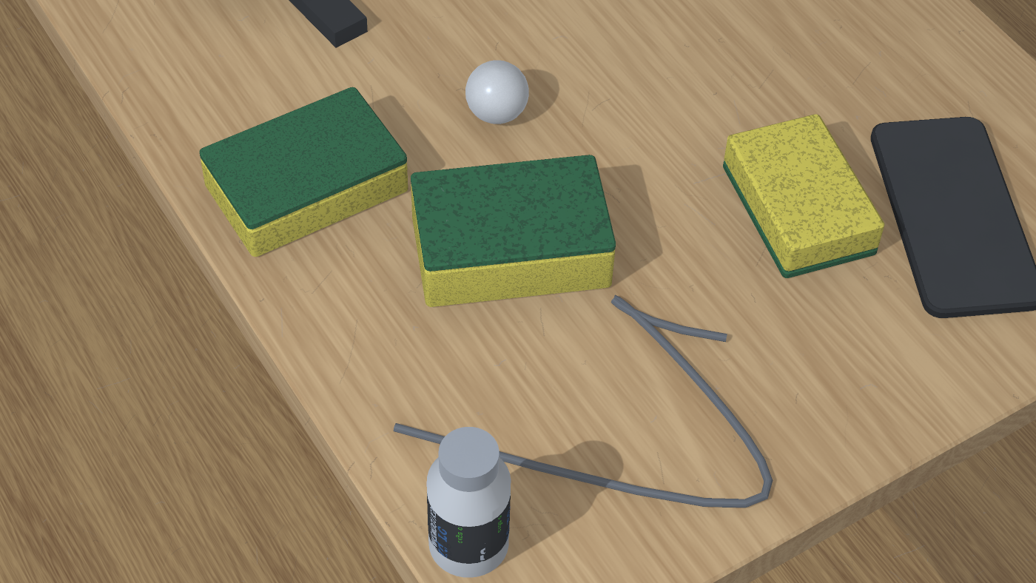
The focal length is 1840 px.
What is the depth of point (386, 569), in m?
1.884
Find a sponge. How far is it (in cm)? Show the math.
Location: (304, 171)
Endpoints: (219, 206), (389, 132)
Size in pixels = sqrt((389 - 219)**2 + (206 - 132)**2) = 185 px
Physical size ~ 11.1 cm
Depth = focal length * physical size / size in pixels = 1840 * 11.1 / 185 = 110.4 cm
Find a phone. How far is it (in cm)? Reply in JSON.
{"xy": [955, 217], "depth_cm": 111.2}
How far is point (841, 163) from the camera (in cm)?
110.9
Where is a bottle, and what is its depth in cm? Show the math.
Location: (468, 504)
Endpoints: (427, 502), (510, 502)
Size in pixels = 510 - 427 = 83 px
Physical size ~ 4.2 cm
Depth = focal length * physical size / size in pixels = 1840 * 4.2 / 83 = 93.1 cm
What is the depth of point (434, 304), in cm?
106.9
